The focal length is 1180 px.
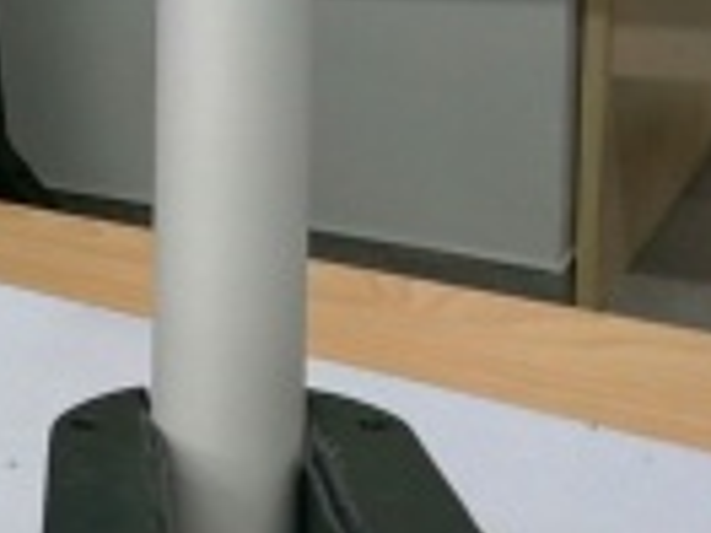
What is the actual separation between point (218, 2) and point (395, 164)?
1.56 m

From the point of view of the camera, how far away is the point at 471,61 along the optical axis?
153.9 cm

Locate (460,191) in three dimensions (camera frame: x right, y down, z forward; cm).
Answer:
(12.9, -9.5, 162.8)

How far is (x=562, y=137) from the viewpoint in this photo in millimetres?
1542

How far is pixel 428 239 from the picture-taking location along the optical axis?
168.1 cm

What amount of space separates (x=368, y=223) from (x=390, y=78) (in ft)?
0.71

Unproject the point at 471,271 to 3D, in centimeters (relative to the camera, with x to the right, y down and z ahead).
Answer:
(14.9, 1.1, 167.3)

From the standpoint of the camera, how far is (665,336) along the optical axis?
1.503 feet

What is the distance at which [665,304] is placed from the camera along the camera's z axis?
168.7cm

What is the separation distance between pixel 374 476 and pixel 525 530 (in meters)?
0.26

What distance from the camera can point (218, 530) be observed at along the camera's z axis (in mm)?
92

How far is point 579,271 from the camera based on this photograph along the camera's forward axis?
1.62m

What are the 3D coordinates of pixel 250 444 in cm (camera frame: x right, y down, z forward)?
(-0.8, 1.4, 9.2)

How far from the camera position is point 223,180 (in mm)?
92

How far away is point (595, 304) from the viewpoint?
1.64 m
